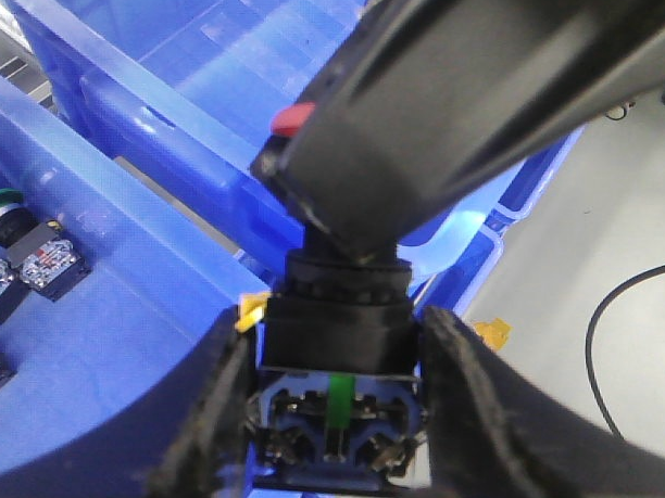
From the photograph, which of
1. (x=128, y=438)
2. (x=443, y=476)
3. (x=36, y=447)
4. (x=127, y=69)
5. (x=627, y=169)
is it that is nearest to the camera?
(x=128, y=438)

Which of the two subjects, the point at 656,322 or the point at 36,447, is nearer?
the point at 36,447

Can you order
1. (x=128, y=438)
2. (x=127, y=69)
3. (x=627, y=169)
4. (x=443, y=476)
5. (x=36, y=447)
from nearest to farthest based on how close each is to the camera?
(x=128, y=438), (x=443, y=476), (x=127, y=69), (x=36, y=447), (x=627, y=169)

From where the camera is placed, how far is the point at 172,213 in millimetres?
237

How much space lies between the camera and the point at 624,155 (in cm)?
147.1

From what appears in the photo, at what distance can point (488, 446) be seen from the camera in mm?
79

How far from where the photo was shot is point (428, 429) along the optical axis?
0.109 m

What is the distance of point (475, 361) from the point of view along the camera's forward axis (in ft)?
0.310

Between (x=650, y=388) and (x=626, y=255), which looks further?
(x=626, y=255)

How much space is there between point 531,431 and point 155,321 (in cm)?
33.9

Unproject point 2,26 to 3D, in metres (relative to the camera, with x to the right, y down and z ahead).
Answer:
(-0.268, -0.181, 0.428)

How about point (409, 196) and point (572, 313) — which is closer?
point (409, 196)

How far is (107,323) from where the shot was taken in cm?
37.2

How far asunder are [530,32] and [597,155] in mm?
1577

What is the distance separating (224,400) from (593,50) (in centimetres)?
7.9

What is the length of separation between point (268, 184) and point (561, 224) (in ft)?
4.572

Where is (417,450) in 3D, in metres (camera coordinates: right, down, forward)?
(0.018, 0.043, 0.116)

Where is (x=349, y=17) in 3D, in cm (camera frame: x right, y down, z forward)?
(1.7, -23.3, 52.8)

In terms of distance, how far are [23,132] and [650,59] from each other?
0.259 m

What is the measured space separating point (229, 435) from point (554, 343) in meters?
1.251

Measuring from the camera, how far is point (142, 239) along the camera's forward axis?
9.92 inches

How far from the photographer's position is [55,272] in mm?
354

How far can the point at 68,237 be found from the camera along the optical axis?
366mm
